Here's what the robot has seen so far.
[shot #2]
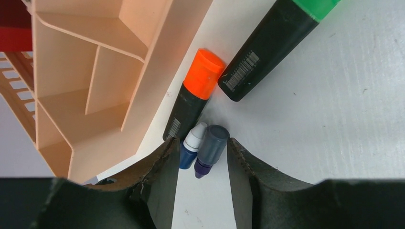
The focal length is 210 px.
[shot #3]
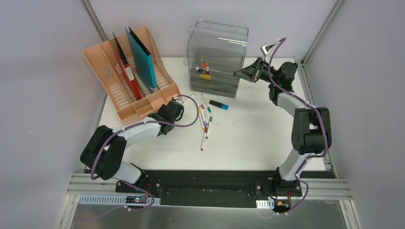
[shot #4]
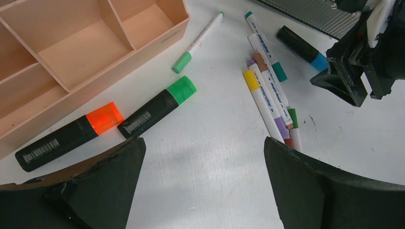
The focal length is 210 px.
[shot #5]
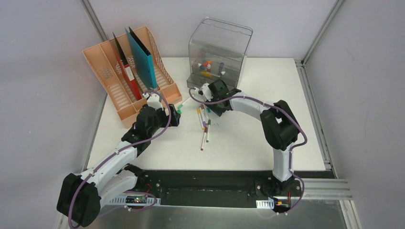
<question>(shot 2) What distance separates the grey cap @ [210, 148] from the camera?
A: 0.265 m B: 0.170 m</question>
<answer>B</answer>
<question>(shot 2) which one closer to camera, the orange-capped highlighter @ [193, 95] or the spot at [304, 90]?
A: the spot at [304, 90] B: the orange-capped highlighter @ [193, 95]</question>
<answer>A</answer>
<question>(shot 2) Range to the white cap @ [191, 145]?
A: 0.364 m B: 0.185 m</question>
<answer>B</answer>
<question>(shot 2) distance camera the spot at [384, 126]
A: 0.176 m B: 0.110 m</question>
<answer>B</answer>
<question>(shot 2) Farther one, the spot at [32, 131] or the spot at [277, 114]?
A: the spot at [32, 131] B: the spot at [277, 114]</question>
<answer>A</answer>
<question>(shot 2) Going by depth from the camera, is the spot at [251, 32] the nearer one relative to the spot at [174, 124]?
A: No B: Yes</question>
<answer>B</answer>
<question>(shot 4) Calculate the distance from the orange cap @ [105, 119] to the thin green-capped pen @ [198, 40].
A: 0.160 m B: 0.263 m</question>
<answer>A</answer>
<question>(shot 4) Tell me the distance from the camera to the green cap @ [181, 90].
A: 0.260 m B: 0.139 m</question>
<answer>A</answer>
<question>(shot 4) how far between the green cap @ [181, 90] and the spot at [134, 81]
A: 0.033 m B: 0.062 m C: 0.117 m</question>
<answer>B</answer>
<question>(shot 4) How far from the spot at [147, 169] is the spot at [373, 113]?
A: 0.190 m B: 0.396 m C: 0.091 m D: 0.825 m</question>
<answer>B</answer>
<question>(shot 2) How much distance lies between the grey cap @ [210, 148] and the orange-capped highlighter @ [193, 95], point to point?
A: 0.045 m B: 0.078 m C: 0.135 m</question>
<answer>A</answer>
